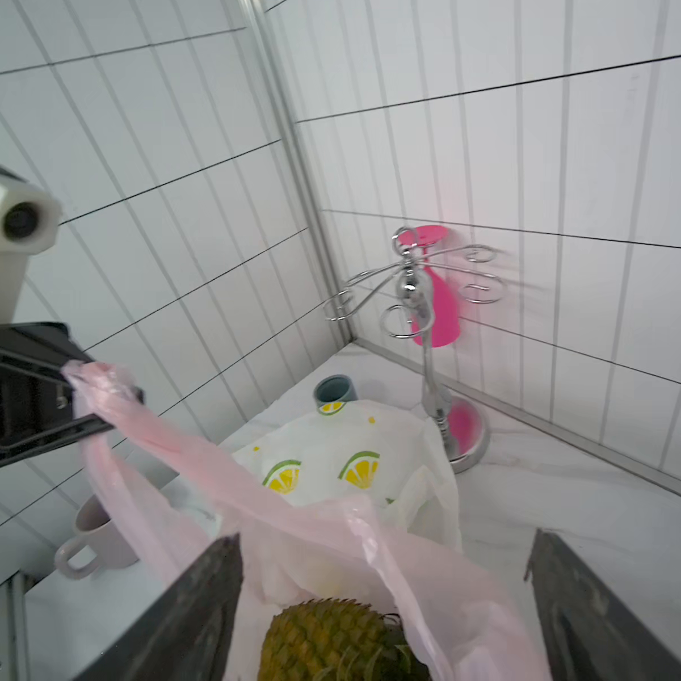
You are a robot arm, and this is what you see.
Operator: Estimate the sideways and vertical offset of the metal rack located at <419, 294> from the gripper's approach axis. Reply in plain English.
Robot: It's 41 mm right and 81 mm down in the gripper's frame.
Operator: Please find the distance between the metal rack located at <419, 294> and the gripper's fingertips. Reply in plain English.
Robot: 409 mm, roughly.
